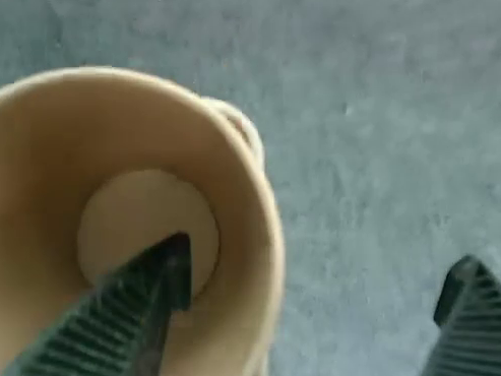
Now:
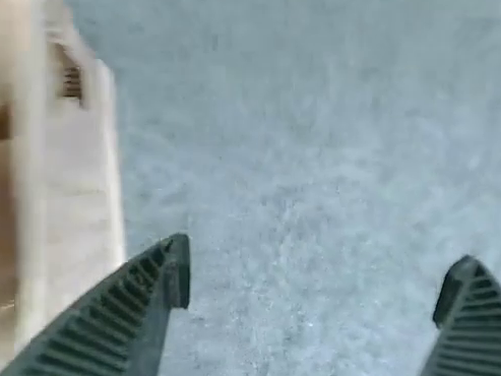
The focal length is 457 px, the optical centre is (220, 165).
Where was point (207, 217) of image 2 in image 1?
[303, 364]
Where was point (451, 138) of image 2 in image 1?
out of view
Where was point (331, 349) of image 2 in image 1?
out of view
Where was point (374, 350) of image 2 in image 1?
out of view
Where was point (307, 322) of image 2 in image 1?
out of view
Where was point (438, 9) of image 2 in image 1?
out of view
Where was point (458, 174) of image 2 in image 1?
out of view
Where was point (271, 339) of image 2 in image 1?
out of view
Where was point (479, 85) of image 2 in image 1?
out of view
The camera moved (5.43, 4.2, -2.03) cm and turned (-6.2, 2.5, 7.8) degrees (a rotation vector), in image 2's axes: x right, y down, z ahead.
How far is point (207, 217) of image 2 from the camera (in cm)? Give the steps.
Same point in image 1: (303, 364)
Lens distortion: small
With the camera's turn undone = (303, 364) rotated by (6.2, -2.5, -7.8) degrees = (302, 295)
Shift in x = 302 - 207 = 95 px
Pixels from centre = 302 - 220 = 82 px
Depth = (focal length × move right - pixels from centre × move ahead) / shift = (457 × 5.43 - 82 × (-2.03)) / 95 = (2481.51 - (-166.46)) / 95 = 2647.97 / 95 = 27.9 cm
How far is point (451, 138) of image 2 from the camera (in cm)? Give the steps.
Same point in image 1: out of view, so can't triangulate
Depth by eye ≈ 29.8 cm
